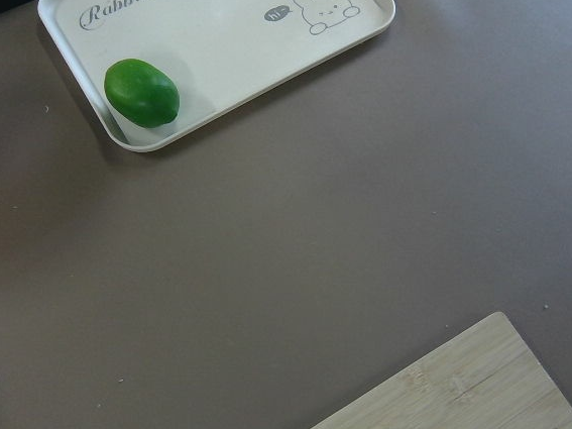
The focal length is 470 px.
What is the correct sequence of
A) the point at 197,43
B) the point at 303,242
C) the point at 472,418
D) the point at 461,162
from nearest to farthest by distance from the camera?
the point at 472,418
the point at 303,242
the point at 461,162
the point at 197,43

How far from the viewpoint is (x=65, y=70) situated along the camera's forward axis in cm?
44.7

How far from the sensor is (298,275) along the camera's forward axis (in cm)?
37.4

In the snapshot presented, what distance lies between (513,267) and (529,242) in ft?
0.089

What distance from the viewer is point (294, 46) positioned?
1.493 feet

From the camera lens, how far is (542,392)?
1.088ft

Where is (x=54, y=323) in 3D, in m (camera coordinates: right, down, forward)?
(-0.176, 0.083, 0.356)

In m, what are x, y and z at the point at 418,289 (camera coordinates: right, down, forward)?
(0.104, 0.059, 0.370)

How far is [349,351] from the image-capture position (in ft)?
1.152

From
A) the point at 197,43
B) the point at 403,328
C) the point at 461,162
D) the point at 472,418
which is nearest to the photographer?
the point at 472,418

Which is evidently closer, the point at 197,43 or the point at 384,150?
the point at 384,150

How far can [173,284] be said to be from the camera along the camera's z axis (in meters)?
0.370

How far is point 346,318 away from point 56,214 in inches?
9.94

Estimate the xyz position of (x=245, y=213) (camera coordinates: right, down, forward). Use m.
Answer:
(-0.034, -0.001, 0.394)

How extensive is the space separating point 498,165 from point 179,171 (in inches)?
11.02

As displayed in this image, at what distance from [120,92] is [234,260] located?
16.5cm

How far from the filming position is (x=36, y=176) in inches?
15.91

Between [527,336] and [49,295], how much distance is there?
370mm

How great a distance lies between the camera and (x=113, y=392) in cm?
33.8

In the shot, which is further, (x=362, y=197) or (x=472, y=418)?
(x=362, y=197)

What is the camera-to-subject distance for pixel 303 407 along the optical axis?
1.102 feet

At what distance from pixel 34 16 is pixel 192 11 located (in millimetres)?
159

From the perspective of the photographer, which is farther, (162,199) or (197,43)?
(197,43)
